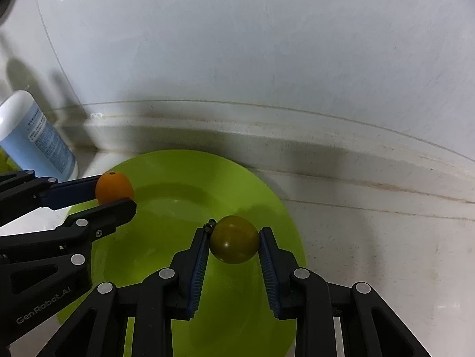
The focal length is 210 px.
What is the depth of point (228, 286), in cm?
13.9
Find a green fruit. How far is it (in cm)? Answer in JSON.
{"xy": [234, 238], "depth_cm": 10.6}
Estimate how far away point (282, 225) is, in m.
0.150
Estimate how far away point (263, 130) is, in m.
0.170
